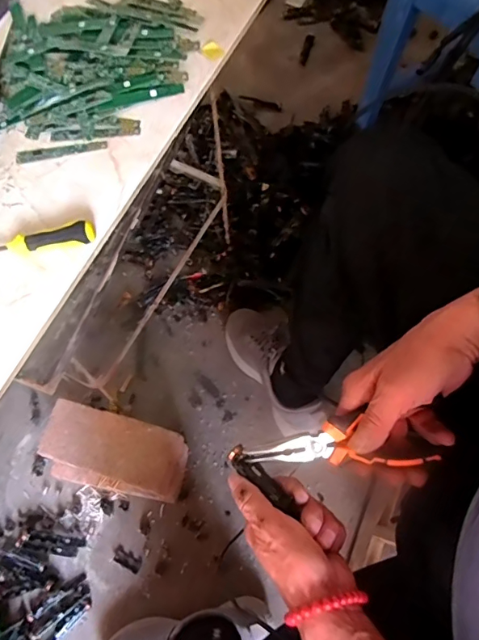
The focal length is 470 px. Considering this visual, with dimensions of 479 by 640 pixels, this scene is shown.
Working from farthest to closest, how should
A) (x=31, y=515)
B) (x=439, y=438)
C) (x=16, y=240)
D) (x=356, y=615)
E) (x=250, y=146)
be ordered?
(x=250, y=146)
(x=31, y=515)
(x=16, y=240)
(x=439, y=438)
(x=356, y=615)

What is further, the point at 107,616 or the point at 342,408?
the point at 107,616

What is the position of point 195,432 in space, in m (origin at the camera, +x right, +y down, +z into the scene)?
(-0.078, 0.201, 0.809)

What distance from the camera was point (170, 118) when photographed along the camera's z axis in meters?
0.518

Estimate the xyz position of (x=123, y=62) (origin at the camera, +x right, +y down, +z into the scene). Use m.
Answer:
(-0.129, -0.281, 0.537)

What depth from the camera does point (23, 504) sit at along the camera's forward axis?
758 millimetres

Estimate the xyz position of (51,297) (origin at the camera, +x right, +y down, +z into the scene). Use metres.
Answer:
(-0.178, -0.020, 0.433)

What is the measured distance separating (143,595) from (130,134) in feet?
2.166

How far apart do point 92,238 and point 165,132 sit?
151mm

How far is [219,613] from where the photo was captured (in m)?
0.599

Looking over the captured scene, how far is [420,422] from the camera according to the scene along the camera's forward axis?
0.387 metres

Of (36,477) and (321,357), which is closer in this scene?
(321,357)

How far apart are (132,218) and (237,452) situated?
257mm

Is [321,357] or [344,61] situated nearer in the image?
[321,357]

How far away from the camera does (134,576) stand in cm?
70.2

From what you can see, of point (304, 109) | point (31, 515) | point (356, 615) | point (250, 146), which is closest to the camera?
point (356, 615)

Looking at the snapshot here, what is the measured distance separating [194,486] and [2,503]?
33.9 centimetres

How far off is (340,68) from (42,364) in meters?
0.948

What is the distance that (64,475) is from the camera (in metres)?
0.744

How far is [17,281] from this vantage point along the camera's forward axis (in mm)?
437

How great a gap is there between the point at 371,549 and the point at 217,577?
240 millimetres

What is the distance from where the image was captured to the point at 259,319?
33.56 inches

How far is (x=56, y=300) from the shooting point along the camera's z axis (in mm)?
433
